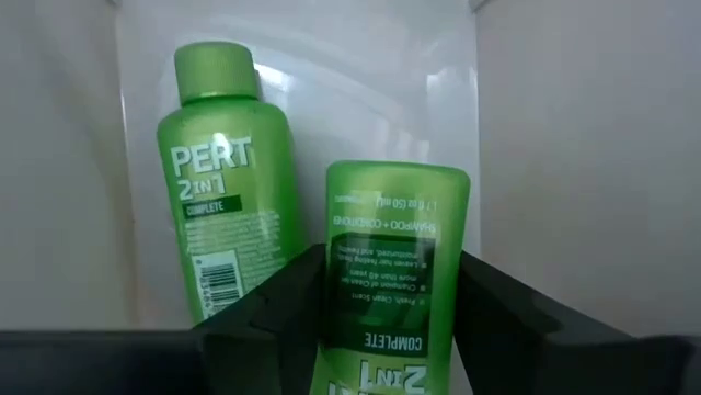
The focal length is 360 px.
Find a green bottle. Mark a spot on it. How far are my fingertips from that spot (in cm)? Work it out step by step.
Where the fingertips would meet: at (385, 260), depth ≈ 10.9 cm
Green bottle: at (391, 273), depth ≈ 8.1 cm
Ahead = object depth - fingertip depth = 8.1 - 10.9 = -2.8 cm
Right of the fingertips ≈ -0.1 cm
Down from the fingertips ≈ -0.2 cm
Straight-line distance = sqrt(ahead^2 + right^2 + down^2) = sqrt((-2.8)^2 + (-0.1)^2 + (-0.2)^2) = 2.8 cm
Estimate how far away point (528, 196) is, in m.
0.107
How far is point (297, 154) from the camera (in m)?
0.126
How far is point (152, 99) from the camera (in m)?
0.119
